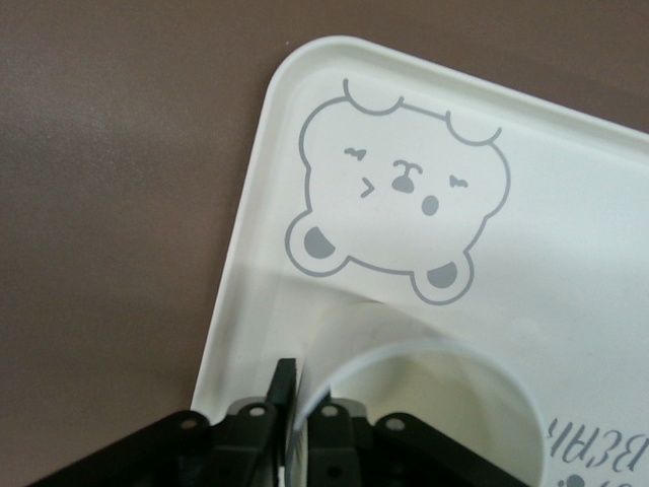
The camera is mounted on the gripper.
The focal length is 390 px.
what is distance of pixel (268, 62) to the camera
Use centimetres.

about 17.6 centimetres

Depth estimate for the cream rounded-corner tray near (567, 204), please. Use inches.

about 7.7 inches

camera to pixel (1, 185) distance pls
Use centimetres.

about 17.1 centimetres

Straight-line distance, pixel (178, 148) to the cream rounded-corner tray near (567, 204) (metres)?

about 0.189 metres

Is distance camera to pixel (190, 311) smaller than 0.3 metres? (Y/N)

Y

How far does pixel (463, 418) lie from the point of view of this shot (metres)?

about 0.181 metres

